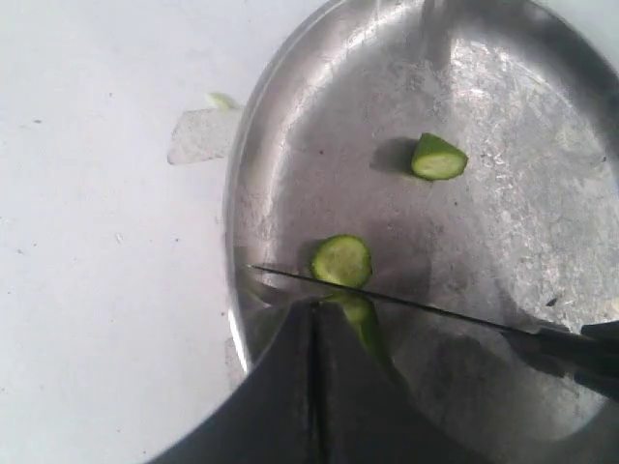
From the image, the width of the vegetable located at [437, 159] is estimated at 2.2 cm.
